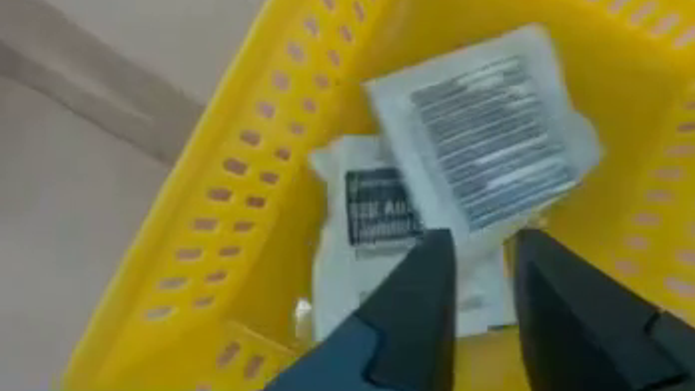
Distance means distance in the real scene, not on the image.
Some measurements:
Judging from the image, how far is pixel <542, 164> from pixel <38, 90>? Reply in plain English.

About 13.9 centimeters apart.

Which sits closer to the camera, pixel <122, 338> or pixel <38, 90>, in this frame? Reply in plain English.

The nearer one is pixel <122, 338>.

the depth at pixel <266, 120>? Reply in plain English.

The camera is 14.6 centimeters from pixel <266, 120>.

